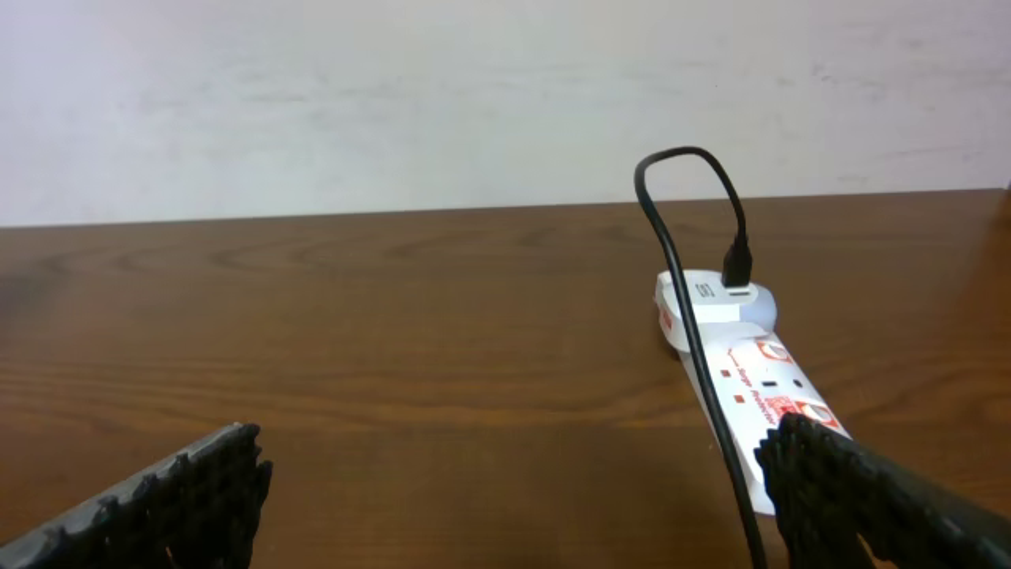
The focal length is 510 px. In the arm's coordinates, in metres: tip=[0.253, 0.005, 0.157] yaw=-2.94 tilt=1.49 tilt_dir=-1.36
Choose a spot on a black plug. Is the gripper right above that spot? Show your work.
Black plug: at (738, 260)
Going straight down, the gripper lands: below the image
Offset right in the image ≈ 0.145 m
Offset up in the image ≈ 0.231 m
Image right, in the arm's axes = (cos(yaw), sin(yaw)) = (cos(-2.94), sin(-2.94)) = (-0.980, -0.200)
Image up, in the arm's axes = (-sin(yaw), cos(yaw)) = (0.200, -0.980)
Move = offset right × image right + offset up × image up = 0.145 × (-0.980, -0.200) + 0.231 × (0.200, -0.980) = (-0.096, -0.255) m
Target = tip + move = (0.253, 0.005) + (-0.096, -0.255) = (0.157, -0.250) m
Distance to move = √((-0.096)² + (-0.255)²) = 0.272 m
Lined up (within 0.02 m)? 0.272 ≥ 0.02, so no
